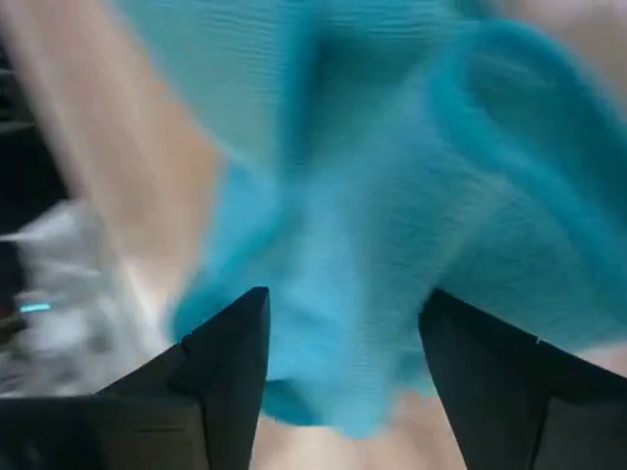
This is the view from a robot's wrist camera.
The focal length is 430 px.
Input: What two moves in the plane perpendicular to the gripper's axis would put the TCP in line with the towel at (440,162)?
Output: 0.8 in to the right and 1.4 in up.
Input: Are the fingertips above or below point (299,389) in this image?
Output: Above.
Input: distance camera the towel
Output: About 4.1 in.
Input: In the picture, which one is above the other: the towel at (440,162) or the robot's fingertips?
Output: The towel at (440,162).
